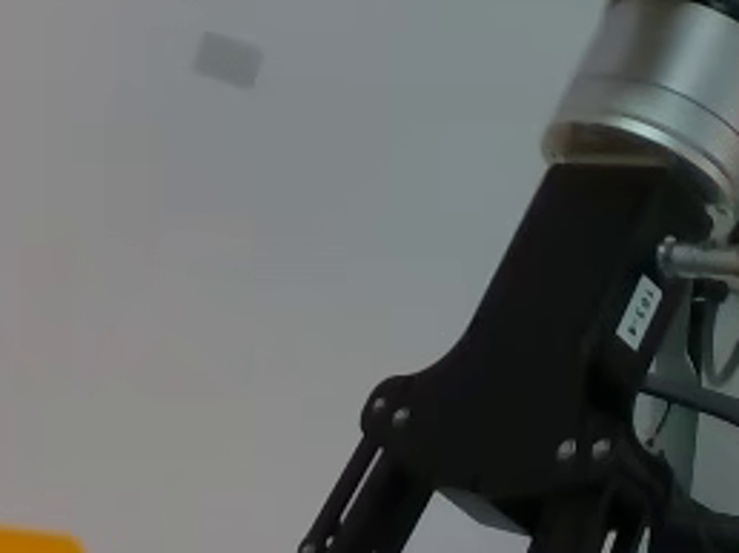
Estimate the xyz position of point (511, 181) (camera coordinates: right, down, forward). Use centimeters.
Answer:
(6.6, -4.4, 80.5)

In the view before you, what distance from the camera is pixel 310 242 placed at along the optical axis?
2.696ft

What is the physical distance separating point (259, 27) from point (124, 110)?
76 millimetres

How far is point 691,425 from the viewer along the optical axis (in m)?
2.617

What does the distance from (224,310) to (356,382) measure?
0.233ft

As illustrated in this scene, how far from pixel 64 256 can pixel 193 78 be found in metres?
0.106

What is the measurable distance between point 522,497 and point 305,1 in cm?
38.6

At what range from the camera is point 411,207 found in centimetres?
81.4

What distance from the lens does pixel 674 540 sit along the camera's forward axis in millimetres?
2502

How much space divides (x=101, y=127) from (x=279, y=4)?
4.06 inches

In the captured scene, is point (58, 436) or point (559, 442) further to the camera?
point (58, 436)

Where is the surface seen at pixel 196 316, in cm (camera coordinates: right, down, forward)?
(-8.2, 1.9, 83.3)

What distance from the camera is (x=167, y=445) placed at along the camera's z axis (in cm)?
84.4

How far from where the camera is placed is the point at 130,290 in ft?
2.741

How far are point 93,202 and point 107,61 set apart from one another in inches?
2.64

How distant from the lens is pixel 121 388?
84.3 centimetres

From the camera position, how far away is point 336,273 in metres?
0.822

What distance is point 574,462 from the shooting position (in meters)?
0.471

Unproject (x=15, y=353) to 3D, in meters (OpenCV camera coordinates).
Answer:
(-0.169, 0.037, 0.846)
